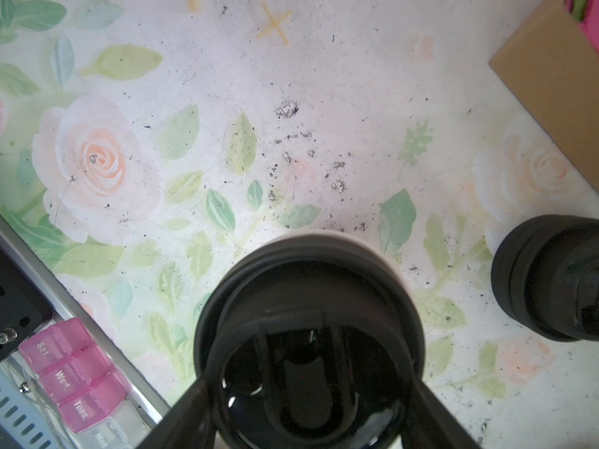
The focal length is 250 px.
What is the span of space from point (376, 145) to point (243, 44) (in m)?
0.128

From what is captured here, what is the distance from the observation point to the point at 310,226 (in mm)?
212

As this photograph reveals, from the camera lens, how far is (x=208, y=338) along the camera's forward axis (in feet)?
0.305

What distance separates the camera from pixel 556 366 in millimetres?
210

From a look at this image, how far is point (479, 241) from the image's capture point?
205 mm

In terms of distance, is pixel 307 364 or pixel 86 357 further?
pixel 86 357

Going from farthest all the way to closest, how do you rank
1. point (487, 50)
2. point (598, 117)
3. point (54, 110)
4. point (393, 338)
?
1. point (54, 110)
2. point (487, 50)
3. point (598, 117)
4. point (393, 338)

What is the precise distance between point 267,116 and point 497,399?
1.009ft

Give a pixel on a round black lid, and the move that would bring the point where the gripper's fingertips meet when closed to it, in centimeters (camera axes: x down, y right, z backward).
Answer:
[306,310], offset (-3.2, -0.2, 2.4)

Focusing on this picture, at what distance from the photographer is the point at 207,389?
0.247 ft

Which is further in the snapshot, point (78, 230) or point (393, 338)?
point (78, 230)

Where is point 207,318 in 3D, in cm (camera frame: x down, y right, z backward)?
(3.2, -3.3, -9.1)

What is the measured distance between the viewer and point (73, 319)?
0.746ft

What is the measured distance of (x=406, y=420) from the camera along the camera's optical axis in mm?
69

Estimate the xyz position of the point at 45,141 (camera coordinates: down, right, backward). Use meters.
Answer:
(-0.064, -0.210, -0.220)

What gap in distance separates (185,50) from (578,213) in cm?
34.1

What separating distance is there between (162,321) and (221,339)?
0.189 meters

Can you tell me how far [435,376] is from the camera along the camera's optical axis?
0.217 m
